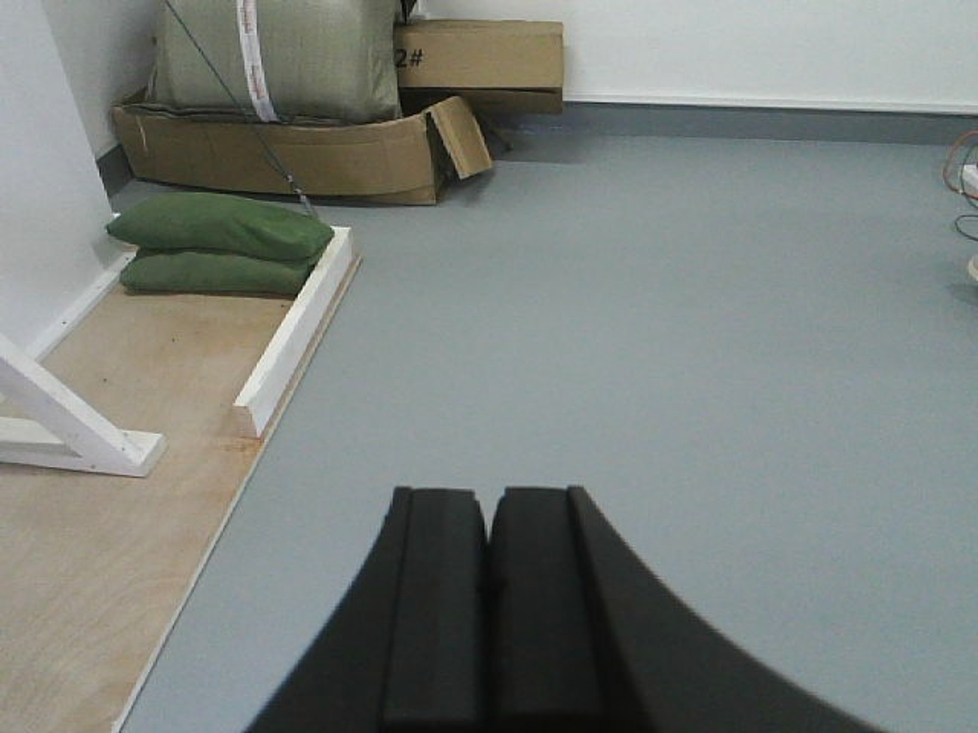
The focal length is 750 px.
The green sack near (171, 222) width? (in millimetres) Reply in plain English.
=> From the image, the width of the green sack near (171, 222) is estimated at 127 mm.
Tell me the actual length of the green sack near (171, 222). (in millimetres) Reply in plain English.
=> Judging from the image, the green sack near (171, 222) is about 472 mm long.
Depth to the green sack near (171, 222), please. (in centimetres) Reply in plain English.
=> The distance between the lens and the green sack near (171, 222) is 168.4 cm.
